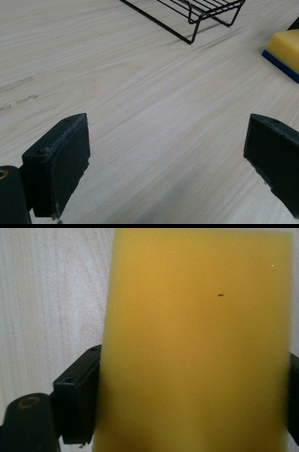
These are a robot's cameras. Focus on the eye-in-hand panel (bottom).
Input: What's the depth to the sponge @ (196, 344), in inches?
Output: ~2.8 inches
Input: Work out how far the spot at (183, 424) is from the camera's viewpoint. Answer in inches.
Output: ~2.8 inches
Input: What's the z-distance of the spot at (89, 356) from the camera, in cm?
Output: ~8.3 centimetres
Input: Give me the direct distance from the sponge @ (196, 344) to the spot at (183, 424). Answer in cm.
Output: ~2.8 centimetres
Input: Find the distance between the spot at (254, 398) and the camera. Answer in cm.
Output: ~6.9 centimetres
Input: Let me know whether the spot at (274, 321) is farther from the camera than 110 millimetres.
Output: Nope
